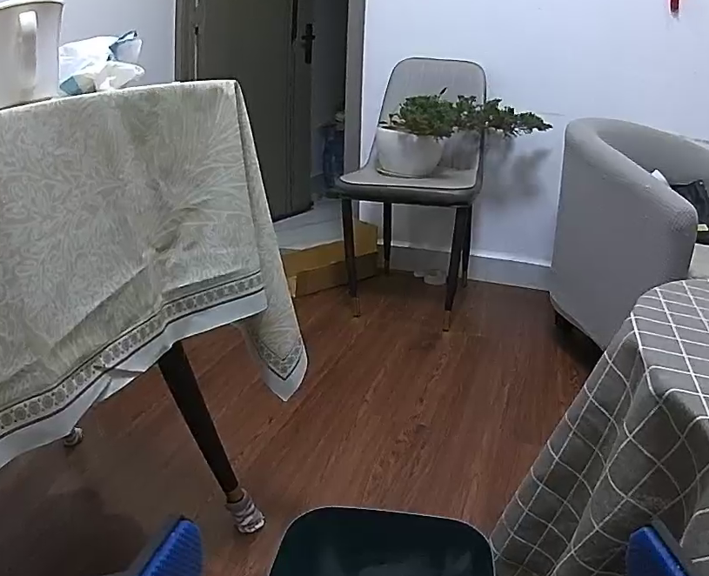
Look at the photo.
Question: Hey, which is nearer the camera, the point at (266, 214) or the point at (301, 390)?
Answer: point at (266, 214)

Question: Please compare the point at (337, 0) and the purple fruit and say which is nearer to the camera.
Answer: can't see any purple fruit

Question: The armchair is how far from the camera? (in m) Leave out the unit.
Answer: 1.03

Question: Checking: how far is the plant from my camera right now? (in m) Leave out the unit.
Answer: 1.61

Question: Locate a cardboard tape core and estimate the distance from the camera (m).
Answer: no cardboard tape core visible

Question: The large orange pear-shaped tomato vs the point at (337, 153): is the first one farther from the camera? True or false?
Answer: large orange pear-shaped tomato not visible

